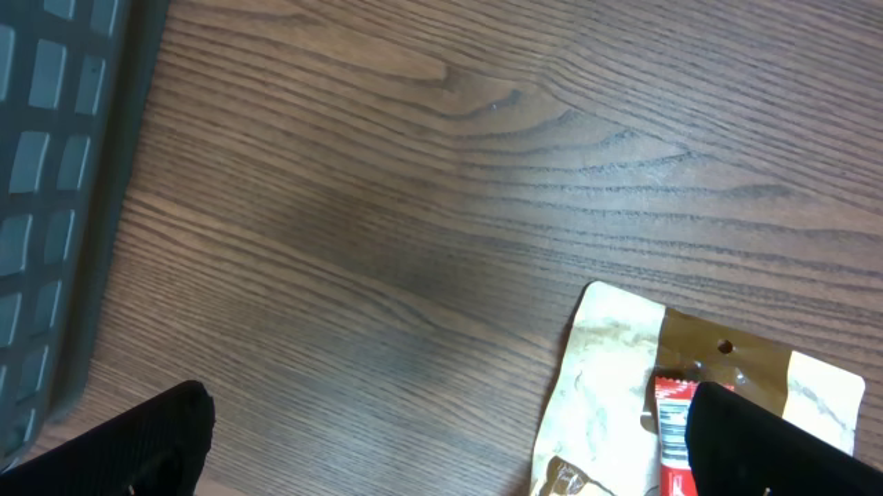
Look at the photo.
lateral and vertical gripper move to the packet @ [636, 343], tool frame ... 10.4 cm to the right, then 8.0 cm down
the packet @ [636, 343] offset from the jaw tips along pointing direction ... 12.4 cm
